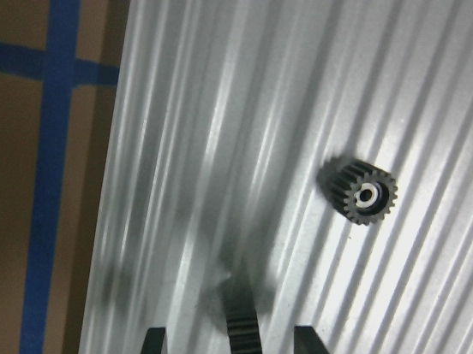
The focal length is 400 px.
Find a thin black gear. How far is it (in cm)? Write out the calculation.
Location: (243, 324)
Opposite edges: (230, 342), (259, 338)
Apparent size = sqrt((259 - 230)^2 + (342 - 338)^2) = 29 px
Actual size ≈ 1.1 cm
Distance from the camera = focal length * actual size / apparent size = 400 * 1.1 / 29 = 15.2 cm
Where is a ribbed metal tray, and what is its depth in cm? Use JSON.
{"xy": [182, 129], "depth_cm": 14.2}
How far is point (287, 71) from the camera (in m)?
0.138
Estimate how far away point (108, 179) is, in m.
0.144
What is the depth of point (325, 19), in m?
0.134
